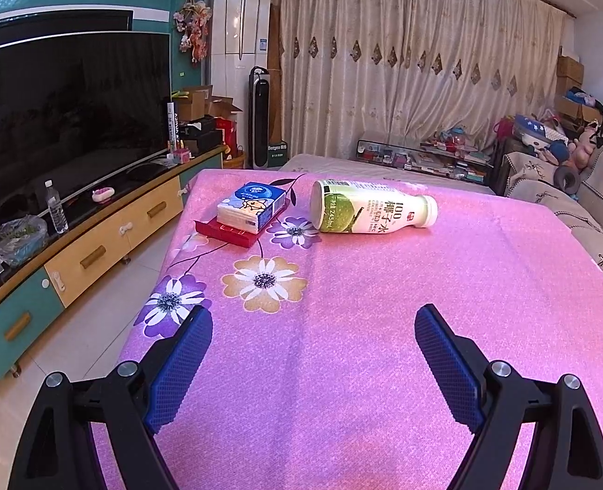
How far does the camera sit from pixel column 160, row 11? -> 1396mm.
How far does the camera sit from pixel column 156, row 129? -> 1603mm.
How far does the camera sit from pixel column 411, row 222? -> 318mm.
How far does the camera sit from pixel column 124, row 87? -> 1238mm.
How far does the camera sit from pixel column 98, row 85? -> 1060mm.
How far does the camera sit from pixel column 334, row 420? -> 147mm.
